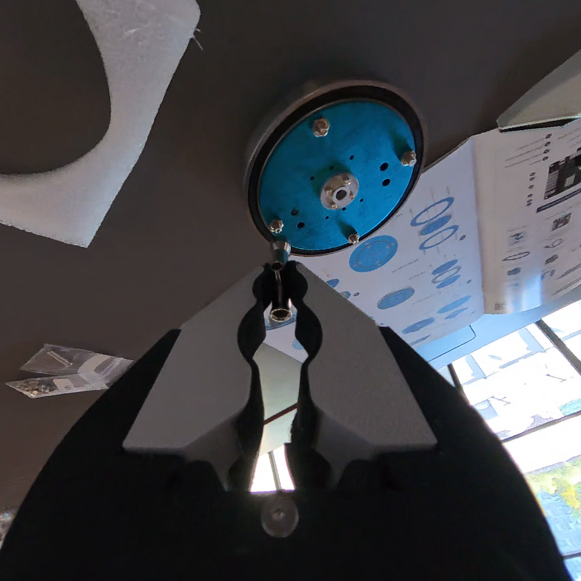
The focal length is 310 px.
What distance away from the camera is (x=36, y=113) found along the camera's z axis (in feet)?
0.400

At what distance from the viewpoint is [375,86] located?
12.8 cm

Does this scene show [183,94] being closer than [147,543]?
No

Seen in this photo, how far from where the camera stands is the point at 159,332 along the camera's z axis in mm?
247

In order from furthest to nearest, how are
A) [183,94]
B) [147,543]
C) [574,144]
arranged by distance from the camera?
[574,144]
[183,94]
[147,543]

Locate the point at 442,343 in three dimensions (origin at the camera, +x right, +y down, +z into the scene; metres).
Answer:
(0.214, 0.077, 0.450)

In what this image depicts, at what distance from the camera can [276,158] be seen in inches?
5.43

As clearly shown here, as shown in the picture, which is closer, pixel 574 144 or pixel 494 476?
pixel 494 476

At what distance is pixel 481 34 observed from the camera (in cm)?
14.8

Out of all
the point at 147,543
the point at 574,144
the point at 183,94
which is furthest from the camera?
the point at 574,144

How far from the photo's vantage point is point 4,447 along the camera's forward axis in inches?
12.50

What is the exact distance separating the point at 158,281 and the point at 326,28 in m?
0.162

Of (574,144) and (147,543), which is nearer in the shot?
(147,543)

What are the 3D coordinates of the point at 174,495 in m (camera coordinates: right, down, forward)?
(-0.020, 0.035, 0.052)

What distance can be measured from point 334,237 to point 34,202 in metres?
0.145

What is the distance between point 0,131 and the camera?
12.3 centimetres

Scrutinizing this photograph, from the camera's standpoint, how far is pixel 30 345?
0.217m

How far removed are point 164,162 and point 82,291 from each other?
4.09 inches

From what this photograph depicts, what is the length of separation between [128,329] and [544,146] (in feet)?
0.992

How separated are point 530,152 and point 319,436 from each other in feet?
0.733

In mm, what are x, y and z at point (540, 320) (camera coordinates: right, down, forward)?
(2274, 285, 2911)

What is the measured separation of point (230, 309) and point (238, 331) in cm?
1.3

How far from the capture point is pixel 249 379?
7.9 centimetres
